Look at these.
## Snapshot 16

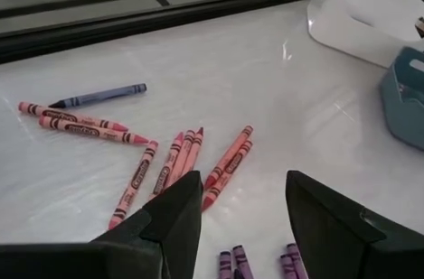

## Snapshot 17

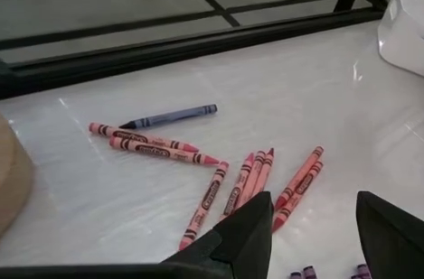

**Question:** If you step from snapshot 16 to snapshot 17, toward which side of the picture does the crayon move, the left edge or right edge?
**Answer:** right edge

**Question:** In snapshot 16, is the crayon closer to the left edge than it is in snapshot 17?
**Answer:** yes

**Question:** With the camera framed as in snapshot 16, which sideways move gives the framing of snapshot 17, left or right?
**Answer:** left

